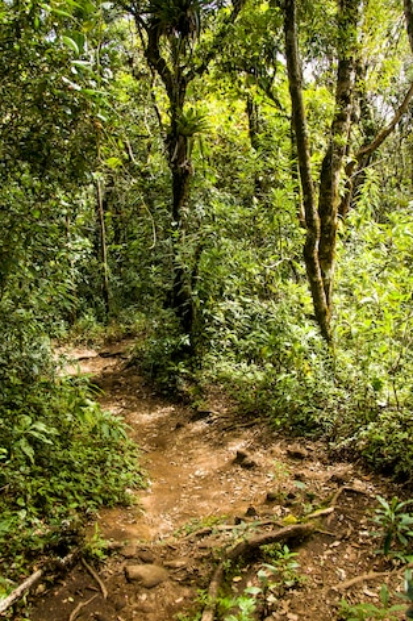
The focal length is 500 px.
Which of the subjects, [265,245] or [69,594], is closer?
[69,594]

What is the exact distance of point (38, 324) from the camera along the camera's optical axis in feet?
20.0

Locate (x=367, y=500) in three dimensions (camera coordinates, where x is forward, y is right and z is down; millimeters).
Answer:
(4748, 1553, 1834)

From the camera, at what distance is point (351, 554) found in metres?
4.00

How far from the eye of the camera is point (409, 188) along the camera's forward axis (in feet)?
56.8

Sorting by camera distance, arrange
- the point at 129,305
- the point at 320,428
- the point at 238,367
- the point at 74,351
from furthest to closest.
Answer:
the point at 129,305 → the point at 74,351 → the point at 238,367 → the point at 320,428

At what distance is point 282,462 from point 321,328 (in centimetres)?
232

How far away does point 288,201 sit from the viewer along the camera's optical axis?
929cm

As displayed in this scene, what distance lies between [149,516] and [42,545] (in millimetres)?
1507

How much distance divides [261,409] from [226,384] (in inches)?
49.7

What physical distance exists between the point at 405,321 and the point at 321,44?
6989 mm

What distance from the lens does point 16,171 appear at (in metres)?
4.98

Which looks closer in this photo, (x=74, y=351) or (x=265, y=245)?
(x=265, y=245)

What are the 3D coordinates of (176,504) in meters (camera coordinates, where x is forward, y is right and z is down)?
(5.72, -0.35, 2.26)

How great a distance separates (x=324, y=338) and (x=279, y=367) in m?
0.87

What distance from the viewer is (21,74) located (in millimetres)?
4562

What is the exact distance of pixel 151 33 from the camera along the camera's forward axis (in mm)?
9044

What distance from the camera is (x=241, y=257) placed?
9.69 meters

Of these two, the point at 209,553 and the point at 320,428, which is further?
the point at 320,428

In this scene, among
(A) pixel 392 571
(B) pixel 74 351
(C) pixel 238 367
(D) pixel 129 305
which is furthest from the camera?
(D) pixel 129 305

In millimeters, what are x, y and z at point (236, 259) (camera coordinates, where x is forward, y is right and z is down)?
(9663, 566, -963)

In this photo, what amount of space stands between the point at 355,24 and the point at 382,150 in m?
9.32

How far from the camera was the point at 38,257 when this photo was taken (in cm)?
548
